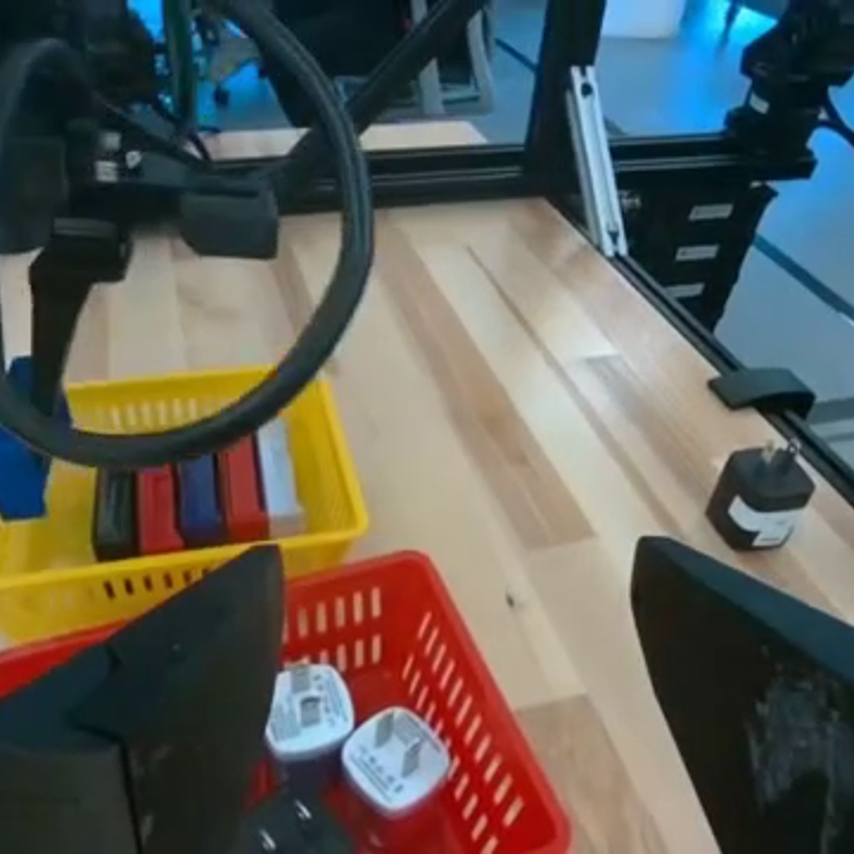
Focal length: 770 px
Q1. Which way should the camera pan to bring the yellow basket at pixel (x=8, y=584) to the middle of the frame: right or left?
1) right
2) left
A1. 2

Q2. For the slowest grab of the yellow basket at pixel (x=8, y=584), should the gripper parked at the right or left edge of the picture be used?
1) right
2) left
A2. 1

